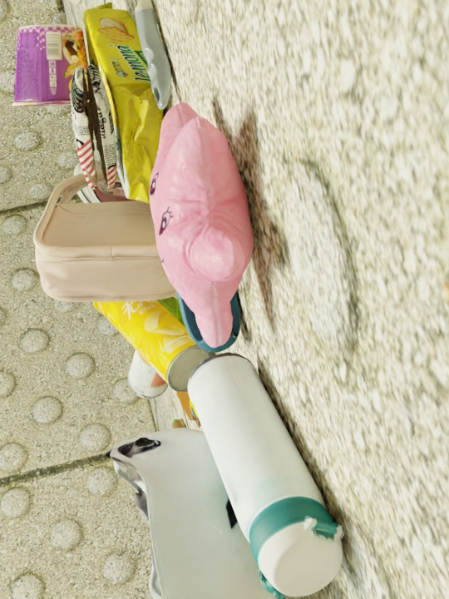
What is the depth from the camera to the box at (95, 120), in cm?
88.4
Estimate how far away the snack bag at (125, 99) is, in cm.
95.9
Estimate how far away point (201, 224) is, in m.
0.556
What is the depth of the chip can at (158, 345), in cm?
102.5
